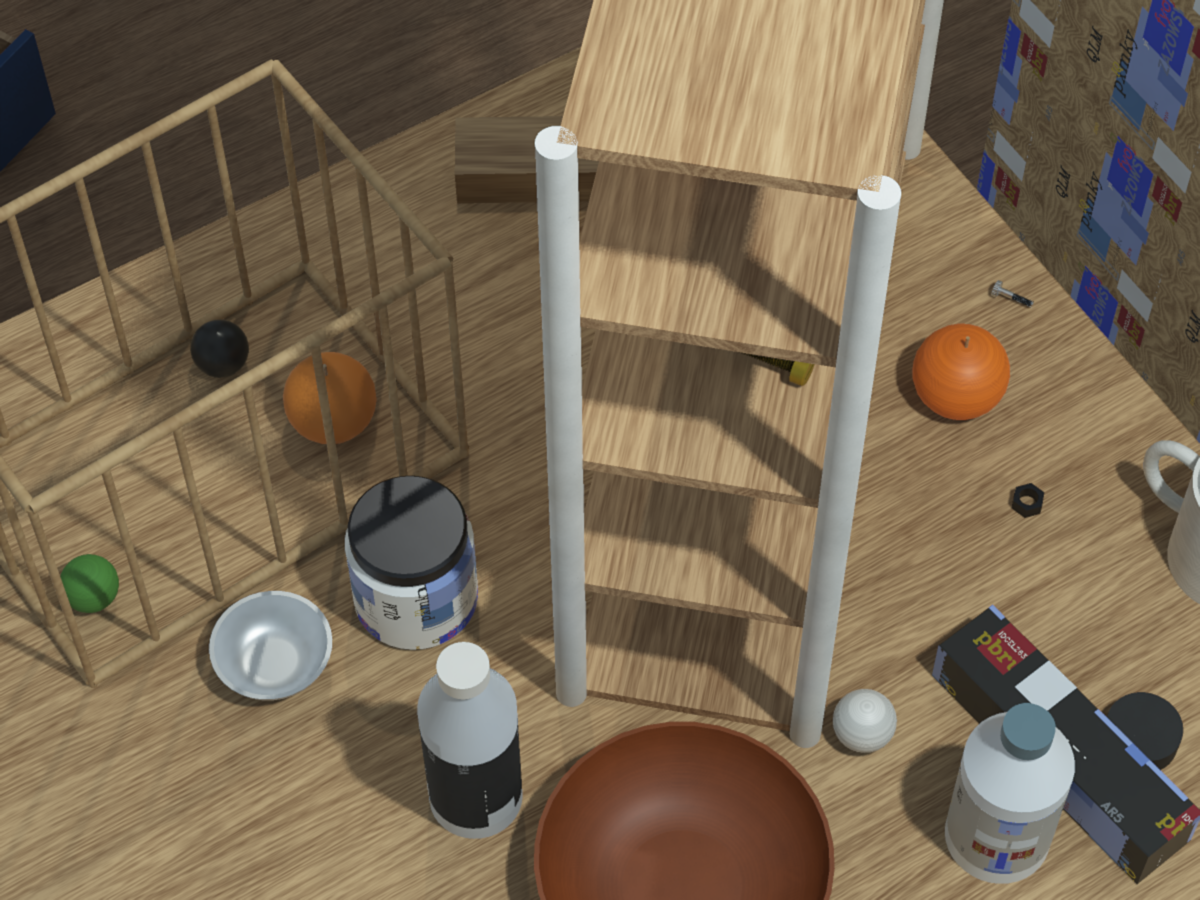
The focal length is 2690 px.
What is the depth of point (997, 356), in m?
1.79
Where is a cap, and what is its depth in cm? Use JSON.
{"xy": [1149, 725], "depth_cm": 167.9}
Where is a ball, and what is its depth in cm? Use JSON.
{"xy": [90, 583], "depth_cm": 171.8}
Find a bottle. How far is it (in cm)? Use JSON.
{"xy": [1009, 794], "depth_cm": 155.2}
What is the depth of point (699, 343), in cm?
135.7
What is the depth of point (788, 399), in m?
1.49
